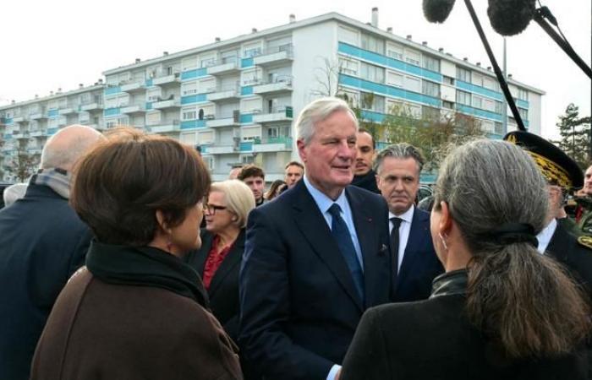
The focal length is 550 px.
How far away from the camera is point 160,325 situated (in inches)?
55.5

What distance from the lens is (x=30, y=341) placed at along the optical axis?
247 centimetres

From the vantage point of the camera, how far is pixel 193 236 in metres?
1.70

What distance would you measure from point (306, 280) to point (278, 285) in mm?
123

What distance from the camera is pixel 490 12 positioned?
210cm

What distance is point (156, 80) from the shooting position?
61688 mm

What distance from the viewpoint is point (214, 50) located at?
5853 cm

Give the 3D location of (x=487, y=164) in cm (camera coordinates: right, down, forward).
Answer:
(50, -7, 145)

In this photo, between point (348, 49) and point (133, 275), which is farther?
point (348, 49)

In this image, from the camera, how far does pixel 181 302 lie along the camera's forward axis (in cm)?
147

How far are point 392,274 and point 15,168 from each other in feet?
156

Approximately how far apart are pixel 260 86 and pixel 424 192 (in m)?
40.1

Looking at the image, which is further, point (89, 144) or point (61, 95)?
point (61, 95)

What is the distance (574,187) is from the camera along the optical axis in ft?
9.23

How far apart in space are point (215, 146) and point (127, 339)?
55220mm

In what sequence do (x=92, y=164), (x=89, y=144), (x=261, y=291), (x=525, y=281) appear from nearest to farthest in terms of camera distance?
(x=525, y=281)
(x=92, y=164)
(x=261, y=291)
(x=89, y=144)

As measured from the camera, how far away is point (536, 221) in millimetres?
1438

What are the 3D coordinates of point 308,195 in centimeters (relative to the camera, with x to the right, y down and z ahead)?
(6, 3, 259)

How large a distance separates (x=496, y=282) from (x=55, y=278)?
6.36 ft

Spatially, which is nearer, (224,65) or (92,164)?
(92,164)

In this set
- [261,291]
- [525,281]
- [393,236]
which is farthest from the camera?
[393,236]

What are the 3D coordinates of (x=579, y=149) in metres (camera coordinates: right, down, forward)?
(3.91, -0.55, 7.62)

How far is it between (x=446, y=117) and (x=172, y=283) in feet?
128
